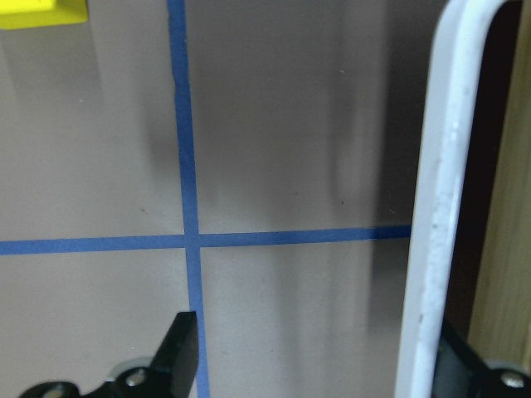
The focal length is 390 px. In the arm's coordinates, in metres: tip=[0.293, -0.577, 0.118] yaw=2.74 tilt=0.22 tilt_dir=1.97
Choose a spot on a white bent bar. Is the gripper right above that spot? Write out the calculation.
White bent bar: at (465, 21)
Where the gripper would land: (264, 193)
Offset right in the picture ≈ 0.051 m
Offset up in the picture ≈ 0.101 m
Picture right, in the arm's axes = (cos(yaw), sin(yaw)) = (cos(2.74), sin(2.74)) = (-0.920, 0.391)
Picture up, in the arm's axes = (-sin(yaw), cos(yaw)) = (-0.391, -0.920)
Move = offset right × picture right + offset up × picture up = 0.051 × (-0.920, 0.391) + 0.101 × (-0.391, -0.920) = (-0.086, -0.073) m
New position = tip + move = (0.293, -0.577) + (-0.086, -0.073) = (0.207, -0.650) m
Distance to move = √((-0.086)² + (-0.073)²) = 0.113 m
Lined up (within 0.02 m)? 0.113 ≥ 0.02, so no
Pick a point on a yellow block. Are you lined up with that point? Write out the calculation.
Yellow block: at (19, 14)
Where the gripper would land: (264, 193)
Offset right in the picture ≈ -0.118 m
Offset up in the picture ≈ 0.113 m
Picture right, in the arm's axes = (cos(yaw), sin(yaw)) = (cos(2.74), sin(2.74)) = (-0.920, 0.391)
Picture up, in the arm's axes = (-sin(yaw), cos(yaw)) = (-0.391, -0.920)
Move = offset right × picture right + offset up × picture up = -0.118 × (-0.920, 0.391) + 0.113 × (-0.391, -0.920) = (0.064, -0.150) m
New position = tip + move = (0.293, -0.577) + (0.064, -0.150) = (0.357, -0.727) m
Distance to move = √(0.064² + (-0.150)²) = 0.163 m
Lined up (within 0.02 m)? 0.163 ≥ 0.02, so no
